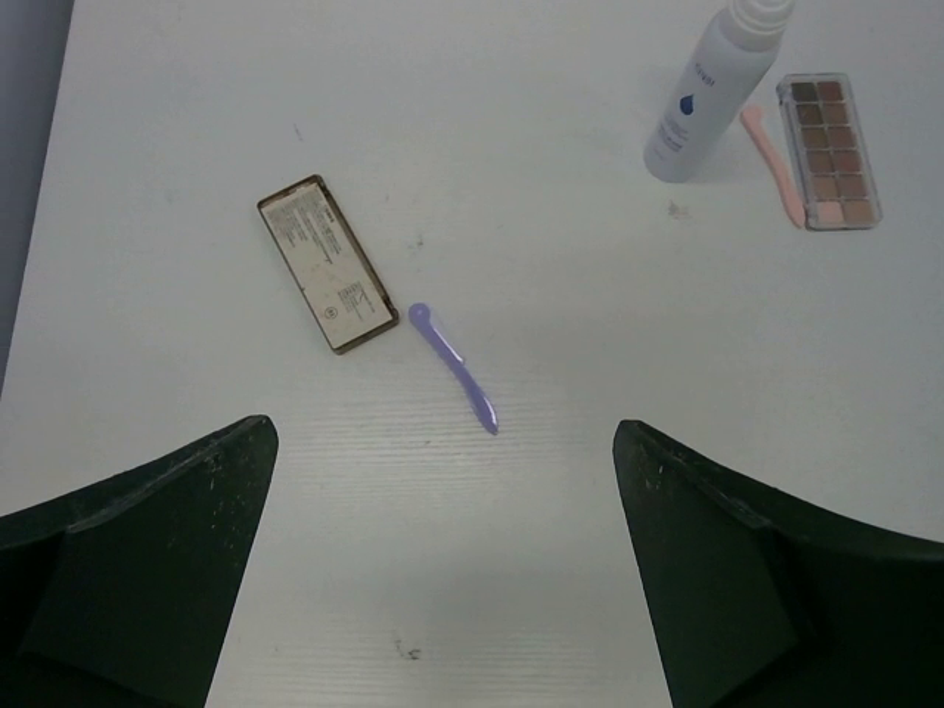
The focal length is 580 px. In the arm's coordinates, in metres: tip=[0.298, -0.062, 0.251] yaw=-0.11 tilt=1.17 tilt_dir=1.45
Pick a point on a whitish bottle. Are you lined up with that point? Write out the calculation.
Whitish bottle: at (708, 92)
Where the gripper would land, going straight down: (450, 491)
Offset right in the picture ≈ 0.153 m
Offset up in the picture ≈ 0.226 m
Picture right, in the arm's axes = (cos(yaw), sin(yaw)) = (cos(-0.11), sin(-0.11)) = (0.994, -0.110)
Picture up, in the arm's axes = (-sin(yaw), cos(yaw)) = (0.110, 0.994)
Move = offset right * picture right + offset up * picture up = 0.153 * (0.994, -0.110) + 0.226 * (0.110, 0.994) = (0.177, 0.208) m
Target = tip + move = (0.298, -0.062) + (0.177, 0.208) = (0.475, 0.146) m
Distance to move = sqrt(0.177^2 + 0.208^2) = 0.273 m
Lined up (within 0.02 m)? 0.273 >= 0.02, so no
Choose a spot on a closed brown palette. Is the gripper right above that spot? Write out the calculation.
Closed brown palette: at (326, 264)
Where the gripper would land, going straight down: (450, 491)
Offset right in the picture ≈ -0.087 m
Offset up in the picture ≈ 0.153 m
Picture right, in the arm's axes = (cos(yaw), sin(yaw)) = (cos(-0.11), sin(-0.11)) = (0.994, -0.110)
Picture up, in the arm's axes = (-sin(yaw), cos(yaw)) = (0.110, 0.994)
Move = offset right * picture right + offset up * picture up = -0.087 * (0.994, -0.110) + 0.153 * (0.110, 0.994) = (-0.070, 0.162) m
Target = tip + move = (0.298, -0.062) + (-0.070, 0.162) = (0.228, 0.100) m
Distance to move = sqrt((-0.070)^2 + 0.162^2) = 0.176 m
Lined up (within 0.02 m)? 0.176 >= 0.02, so no
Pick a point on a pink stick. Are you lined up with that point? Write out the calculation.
Pink stick: at (773, 161)
Where the gripper would land, going straight down: (450, 491)
Offset right in the picture ≈ 0.243 m
Offset up in the picture ≈ 0.243 m
Picture right, in the arm's axes = (cos(yaw), sin(yaw)) = (cos(-0.11), sin(-0.11)) = (0.994, -0.110)
Picture up, in the arm's axes = (-sin(yaw), cos(yaw)) = (0.110, 0.994)
Move = offset right * picture right + offset up * picture up = 0.243 * (0.994, -0.110) + 0.243 * (0.110, 0.994) = (0.268, 0.215) m
Target = tip + move = (0.298, -0.062) + (0.268, 0.215) = (0.566, 0.153) m
Distance to move = sqrt(0.268^2 + 0.215^2) = 0.344 m
Lined up (within 0.02 m)? 0.344 >= 0.02, so no
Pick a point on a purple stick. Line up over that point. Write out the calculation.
Purple stick: at (453, 366)
Where the gripper would land, going straight down: (450, 491)
Offset right in the picture ≈ 0.002 m
Offset up in the picture ≈ 0.084 m
Picture right, in the arm's axes = (cos(yaw), sin(yaw)) = (cos(-0.11), sin(-0.11)) = (0.994, -0.110)
Picture up, in the arm's axes = (-sin(yaw), cos(yaw)) = (0.110, 0.994)
Move = offset right * picture right + offset up * picture up = 0.002 * (0.994, -0.110) + 0.084 * (0.110, 0.994) = (0.011, 0.083) m
Target = tip + move = (0.298, -0.062) + (0.011, 0.083) = (0.309, 0.021) m
Distance to move = sqrt(0.011^2 + 0.083^2) = 0.084 m
Lined up to begin with (within 0.02 m)? 0.084 >= 0.02, so no
